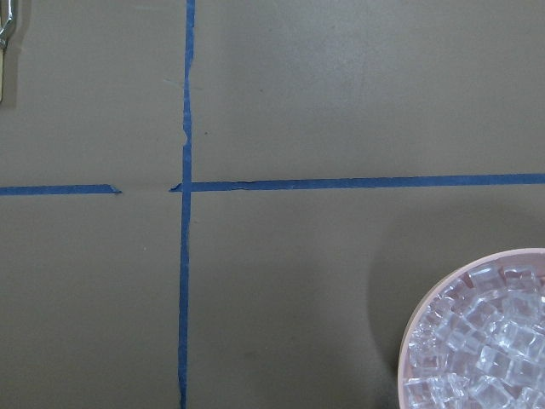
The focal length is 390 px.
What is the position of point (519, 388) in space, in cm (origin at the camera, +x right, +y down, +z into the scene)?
(19.6, 14.7, 31.2)

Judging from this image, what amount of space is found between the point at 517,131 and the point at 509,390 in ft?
0.78

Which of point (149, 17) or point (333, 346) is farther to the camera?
point (149, 17)

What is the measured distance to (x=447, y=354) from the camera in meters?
0.33

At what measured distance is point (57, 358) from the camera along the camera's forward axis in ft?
1.39

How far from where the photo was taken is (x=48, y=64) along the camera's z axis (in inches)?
17.90

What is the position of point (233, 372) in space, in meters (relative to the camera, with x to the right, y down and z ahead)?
(-0.040, 0.172, 0.399)

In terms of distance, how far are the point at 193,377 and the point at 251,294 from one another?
10.4cm

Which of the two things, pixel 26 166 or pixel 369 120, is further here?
pixel 26 166

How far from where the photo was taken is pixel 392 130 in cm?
40.1

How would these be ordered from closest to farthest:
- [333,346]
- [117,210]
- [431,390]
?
[431,390] < [333,346] < [117,210]

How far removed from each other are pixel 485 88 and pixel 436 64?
5.4cm

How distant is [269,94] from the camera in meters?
0.42

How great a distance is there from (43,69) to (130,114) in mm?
123

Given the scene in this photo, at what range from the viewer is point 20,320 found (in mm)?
432

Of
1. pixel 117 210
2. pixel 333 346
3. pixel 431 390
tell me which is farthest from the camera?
pixel 117 210

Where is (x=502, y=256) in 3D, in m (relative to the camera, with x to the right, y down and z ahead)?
(0.167, 0.039, 0.286)

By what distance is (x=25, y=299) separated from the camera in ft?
1.42

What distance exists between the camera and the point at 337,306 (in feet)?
1.29

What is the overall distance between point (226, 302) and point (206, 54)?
0.27m

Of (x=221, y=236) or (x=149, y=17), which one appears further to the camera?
(x=149, y=17)

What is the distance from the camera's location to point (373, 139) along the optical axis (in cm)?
40.2

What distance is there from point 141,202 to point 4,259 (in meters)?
0.17
